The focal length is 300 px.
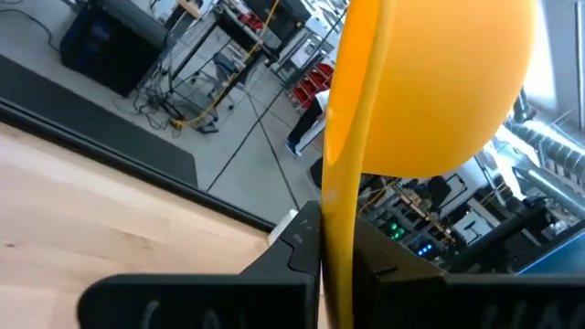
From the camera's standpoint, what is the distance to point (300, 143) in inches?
199.43

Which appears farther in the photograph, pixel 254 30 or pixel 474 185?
pixel 474 185

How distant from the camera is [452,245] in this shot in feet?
17.062

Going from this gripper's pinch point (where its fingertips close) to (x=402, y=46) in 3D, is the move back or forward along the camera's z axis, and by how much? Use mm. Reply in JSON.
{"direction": "back", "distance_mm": 28}

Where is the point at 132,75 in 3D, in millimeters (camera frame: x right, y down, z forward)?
(-1322, -744, 2379)

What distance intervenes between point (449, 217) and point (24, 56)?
574.8 cm

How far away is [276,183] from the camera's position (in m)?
3.490

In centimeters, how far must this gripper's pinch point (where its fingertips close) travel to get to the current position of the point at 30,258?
32.6

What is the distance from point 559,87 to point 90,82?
16.236 ft

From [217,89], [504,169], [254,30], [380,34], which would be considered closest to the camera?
[380,34]

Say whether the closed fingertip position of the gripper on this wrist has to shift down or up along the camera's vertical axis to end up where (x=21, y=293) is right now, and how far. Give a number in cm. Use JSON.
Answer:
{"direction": "down", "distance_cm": 9.3}

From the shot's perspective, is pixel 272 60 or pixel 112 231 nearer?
pixel 112 231

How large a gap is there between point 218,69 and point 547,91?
4085mm

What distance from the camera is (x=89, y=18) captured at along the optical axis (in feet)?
6.760

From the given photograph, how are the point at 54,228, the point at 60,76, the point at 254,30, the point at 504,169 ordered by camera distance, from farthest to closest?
the point at 504,169 > the point at 254,30 > the point at 60,76 > the point at 54,228

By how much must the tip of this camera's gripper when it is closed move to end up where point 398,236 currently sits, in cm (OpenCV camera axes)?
(183.2, 120.7, 511.9)

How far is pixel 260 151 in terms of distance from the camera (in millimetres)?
3869

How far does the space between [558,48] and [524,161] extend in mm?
1726

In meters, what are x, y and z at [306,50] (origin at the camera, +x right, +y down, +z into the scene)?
(0.211, -2.117, 5.367)

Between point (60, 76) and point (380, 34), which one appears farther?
point (60, 76)

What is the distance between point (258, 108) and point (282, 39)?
2.266m

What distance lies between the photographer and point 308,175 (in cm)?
475.0

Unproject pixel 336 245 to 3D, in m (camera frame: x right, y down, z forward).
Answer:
(0.011, 0.020, 0.076)

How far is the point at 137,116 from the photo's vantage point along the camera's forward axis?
7.849 ft

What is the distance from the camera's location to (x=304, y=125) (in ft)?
16.759

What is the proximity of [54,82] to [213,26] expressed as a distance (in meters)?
1.605

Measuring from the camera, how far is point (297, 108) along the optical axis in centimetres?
591.0
